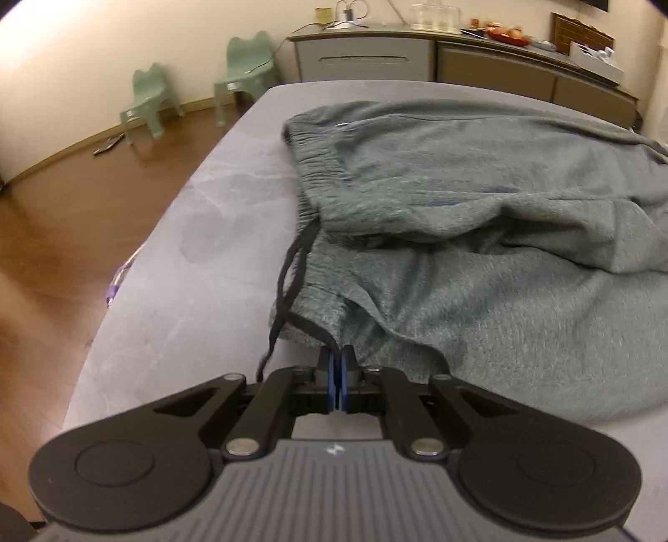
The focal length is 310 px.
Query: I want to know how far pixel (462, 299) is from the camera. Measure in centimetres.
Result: 17.1
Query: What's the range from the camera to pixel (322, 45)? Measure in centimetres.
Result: 107.4
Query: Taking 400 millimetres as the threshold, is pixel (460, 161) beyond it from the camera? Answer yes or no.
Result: no
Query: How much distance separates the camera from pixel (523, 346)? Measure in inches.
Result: 6.4
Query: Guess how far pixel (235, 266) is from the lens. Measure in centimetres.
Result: 23.1
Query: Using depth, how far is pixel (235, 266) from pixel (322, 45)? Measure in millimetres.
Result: 1321
